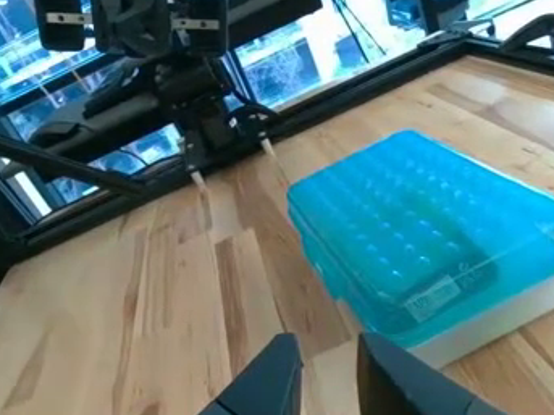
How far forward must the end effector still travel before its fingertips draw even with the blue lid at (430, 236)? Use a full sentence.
Ignoring sideways offset, the blue lid at (430, 236) is ahead of the fingertips along the approach axis by 19.7 cm.

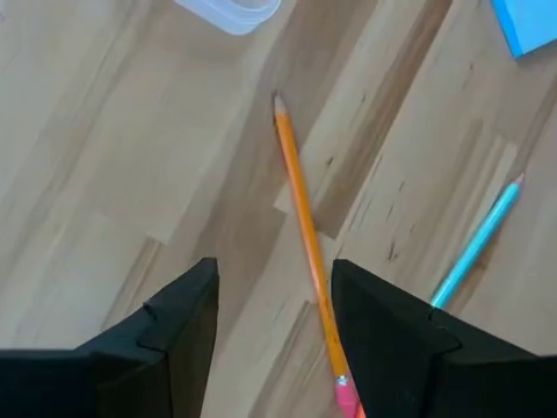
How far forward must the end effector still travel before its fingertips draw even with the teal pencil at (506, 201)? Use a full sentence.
Ignoring sideways offset, the teal pencil at (506, 201) is ahead of the fingertips along the approach axis by 13.6 cm.

